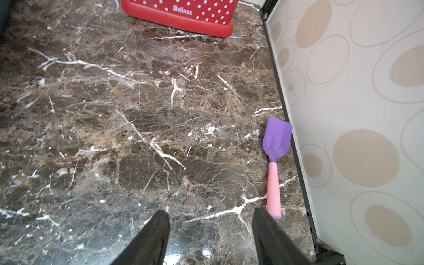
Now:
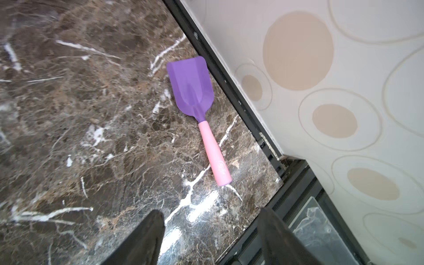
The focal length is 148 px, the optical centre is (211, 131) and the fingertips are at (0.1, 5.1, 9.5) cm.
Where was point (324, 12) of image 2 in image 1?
[396, 141]
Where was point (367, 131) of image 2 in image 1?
out of view
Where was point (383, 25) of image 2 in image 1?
out of view
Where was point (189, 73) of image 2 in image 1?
[278, 128]
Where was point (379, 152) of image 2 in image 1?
out of view
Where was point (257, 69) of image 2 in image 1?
[324, 153]
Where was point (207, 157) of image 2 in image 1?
[266, 189]
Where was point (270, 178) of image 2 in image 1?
[306, 246]
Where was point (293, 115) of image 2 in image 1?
[345, 203]
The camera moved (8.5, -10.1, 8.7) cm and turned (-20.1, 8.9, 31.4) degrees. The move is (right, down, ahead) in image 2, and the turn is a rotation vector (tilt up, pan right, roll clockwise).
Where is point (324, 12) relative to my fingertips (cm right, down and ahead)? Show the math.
Same point in image 1: (396, 141)
Lens distortion: small, but non-square pixels can throw off triangulation
Depth ≈ 16.7 cm
Right of the camera ≈ 12.8 cm
Down from the camera ≈ -12.5 cm
From the fingertips = (right, down, depth) - fingertips = (12.8, -12.5, 16.7) - (0.1, 5.1, 9.5) = (12.7, -17.6, 7.2) cm
Between the fingers? no
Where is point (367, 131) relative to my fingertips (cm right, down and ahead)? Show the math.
Same point in image 1: out of view, so can't triangulate
Depth ≈ 19.9 cm
Right of the camera = (x - centre x) × depth / focal length = (367 - 211) × 19.9 / 148 = 21.0 cm
Down from the camera = (y - centre y) × depth / focal length = (131 - 131) × 19.9 / 148 = 0.0 cm
From the fingertips = (right, down, depth) - fingertips = (21.0, 0.0, 19.9) - (0.1, 5.1, 9.5) = (20.9, -5.1, 10.4) cm
Between the fingers? no
